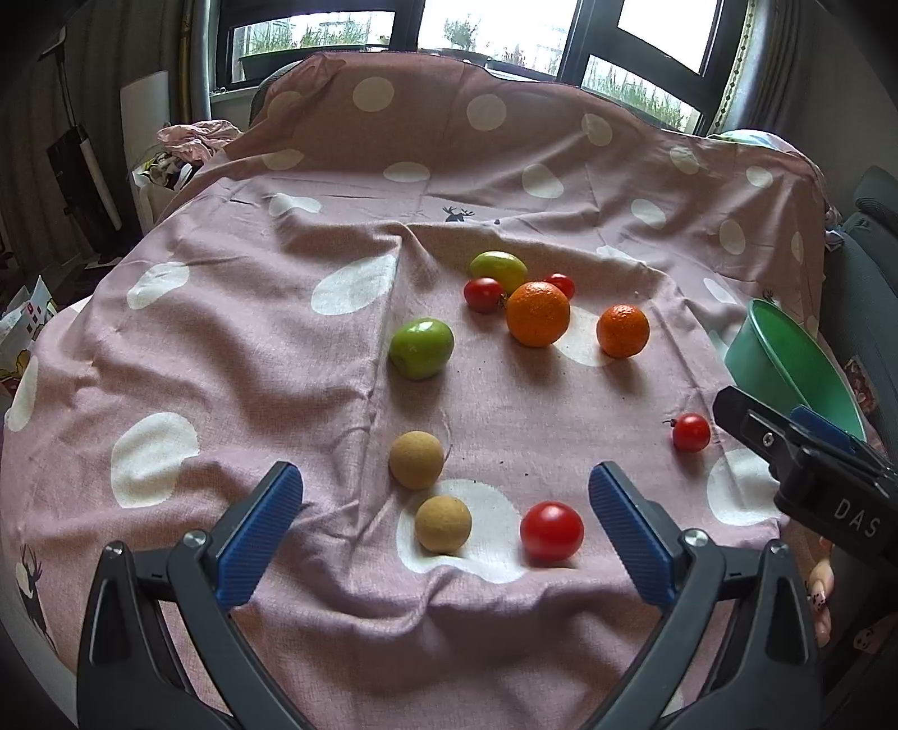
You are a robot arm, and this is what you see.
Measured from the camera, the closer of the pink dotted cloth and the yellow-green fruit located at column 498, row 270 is the pink dotted cloth.
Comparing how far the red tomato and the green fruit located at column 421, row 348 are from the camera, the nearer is the red tomato.
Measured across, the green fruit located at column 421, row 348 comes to 1.4 in.
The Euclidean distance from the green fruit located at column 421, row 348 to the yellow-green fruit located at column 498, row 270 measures 4.3 in.
